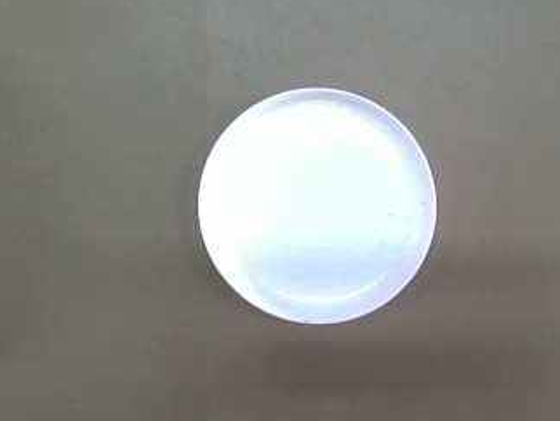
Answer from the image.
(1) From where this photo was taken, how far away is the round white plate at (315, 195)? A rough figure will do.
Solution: 54 cm
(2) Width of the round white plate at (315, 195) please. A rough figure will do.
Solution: 19 cm
